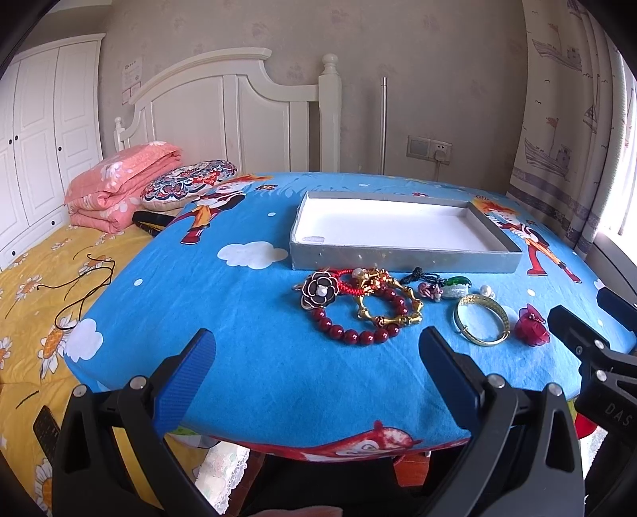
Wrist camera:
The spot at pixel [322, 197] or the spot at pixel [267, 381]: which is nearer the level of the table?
the spot at pixel [267, 381]
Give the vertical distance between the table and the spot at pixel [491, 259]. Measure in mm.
approximately 23 mm
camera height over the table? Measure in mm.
approximately 156 mm
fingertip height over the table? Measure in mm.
approximately 53 mm
